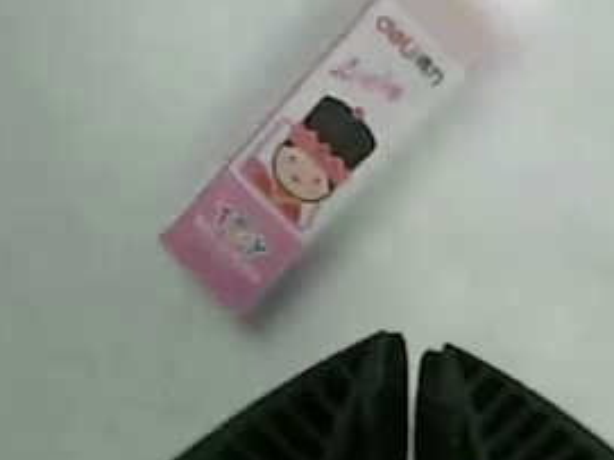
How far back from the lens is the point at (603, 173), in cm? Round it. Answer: Around 15 cm
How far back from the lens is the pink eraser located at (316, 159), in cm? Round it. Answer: Around 16 cm
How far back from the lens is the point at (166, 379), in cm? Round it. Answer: Around 18 cm
